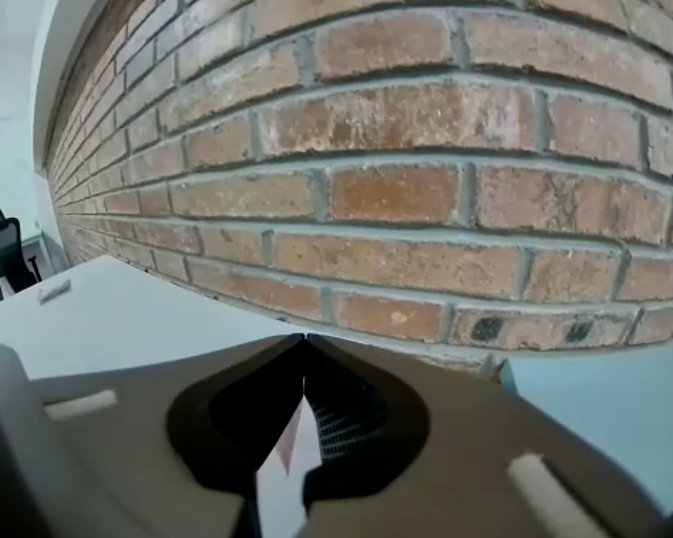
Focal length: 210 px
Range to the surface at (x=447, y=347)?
8.0 inches
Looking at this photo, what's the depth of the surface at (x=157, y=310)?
10.2 inches
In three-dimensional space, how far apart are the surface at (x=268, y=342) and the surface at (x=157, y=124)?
12.9 inches
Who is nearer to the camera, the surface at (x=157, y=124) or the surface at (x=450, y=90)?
the surface at (x=450, y=90)
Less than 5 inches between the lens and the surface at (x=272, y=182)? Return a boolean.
false
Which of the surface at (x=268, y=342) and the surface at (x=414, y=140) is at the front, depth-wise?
the surface at (x=268, y=342)
